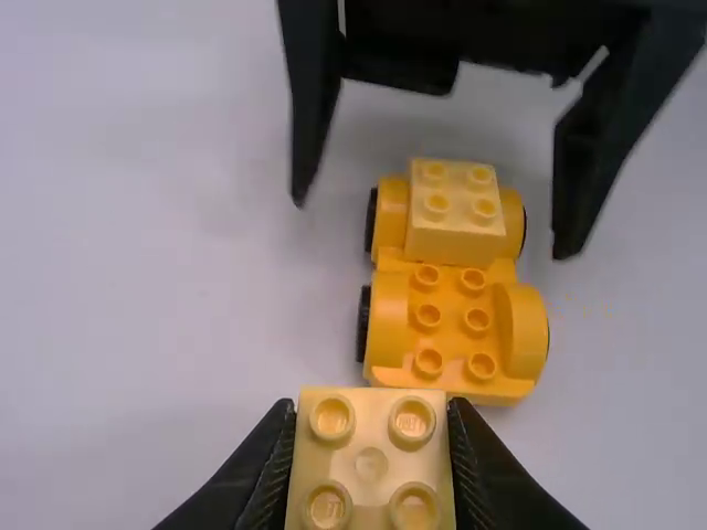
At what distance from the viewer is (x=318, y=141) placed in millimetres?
150

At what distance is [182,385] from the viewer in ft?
0.476

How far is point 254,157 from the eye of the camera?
0.705ft

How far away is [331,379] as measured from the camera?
15.1 centimetres

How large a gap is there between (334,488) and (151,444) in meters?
0.081

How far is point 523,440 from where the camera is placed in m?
0.143

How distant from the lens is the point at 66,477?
0.414 ft

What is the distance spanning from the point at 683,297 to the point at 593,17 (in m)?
0.122

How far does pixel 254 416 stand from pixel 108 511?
47mm

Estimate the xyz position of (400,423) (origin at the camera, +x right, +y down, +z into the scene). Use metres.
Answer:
(0.008, 0.032, 0.090)

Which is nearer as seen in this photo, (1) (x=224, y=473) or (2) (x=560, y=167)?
(1) (x=224, y=473)

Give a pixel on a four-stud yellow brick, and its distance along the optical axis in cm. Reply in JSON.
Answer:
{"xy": [372, 462], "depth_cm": 8.5}

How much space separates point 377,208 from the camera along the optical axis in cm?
16.3

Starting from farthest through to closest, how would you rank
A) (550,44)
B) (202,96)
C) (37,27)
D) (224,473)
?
1. (37,27)
2. (202,96)
3. (550,44)
4. (224,473)

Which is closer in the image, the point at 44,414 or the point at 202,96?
the point at 44,414

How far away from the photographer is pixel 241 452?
6.9cm

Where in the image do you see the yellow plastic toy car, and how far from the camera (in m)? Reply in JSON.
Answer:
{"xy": [450, 320], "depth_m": 0.144}

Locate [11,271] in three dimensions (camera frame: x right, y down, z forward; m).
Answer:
(-0.137, 0.001, 0.166)

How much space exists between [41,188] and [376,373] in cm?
17.4
